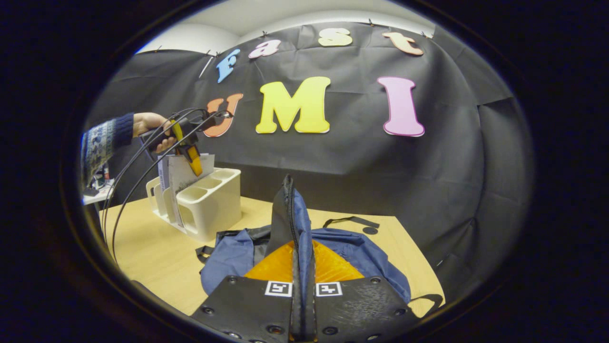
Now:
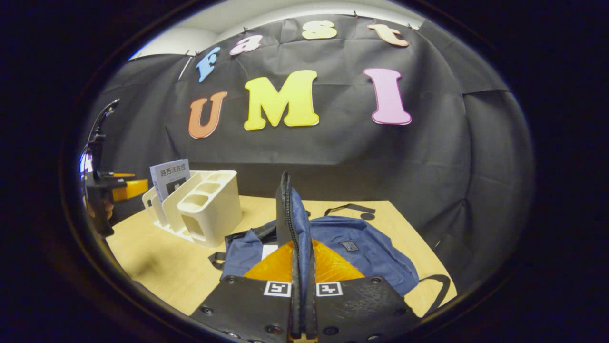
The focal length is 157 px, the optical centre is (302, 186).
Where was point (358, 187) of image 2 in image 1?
[364, 199]
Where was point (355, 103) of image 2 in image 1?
[367, 112]
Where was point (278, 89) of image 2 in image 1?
[291, 94]
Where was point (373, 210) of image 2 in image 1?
[377, 225]
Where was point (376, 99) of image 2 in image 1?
[389, 108]
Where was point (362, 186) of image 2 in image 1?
[368, 198]
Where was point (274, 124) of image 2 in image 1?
[285, 128]
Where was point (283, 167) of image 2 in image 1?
[289, 173]
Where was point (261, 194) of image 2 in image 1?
[263, 198]
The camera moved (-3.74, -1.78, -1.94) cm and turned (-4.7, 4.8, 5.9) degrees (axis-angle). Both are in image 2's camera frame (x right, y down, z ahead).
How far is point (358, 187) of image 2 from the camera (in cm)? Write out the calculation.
In image 1: (364, 199)
Lens distortion: small
With the camera's turn undone = (364, 199) rotated by (4.7, -4.8, -5.9) degrees = (349, 180)
Parallax in x = 349 - 358 = -9 px, too small to triangulate
Depth by eye ≈ 65.5 cm
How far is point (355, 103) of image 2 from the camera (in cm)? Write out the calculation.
In image 1: (367, 112)
Lens distortion: too large to triangulate
Depth by eye ≈ 54.3 cm
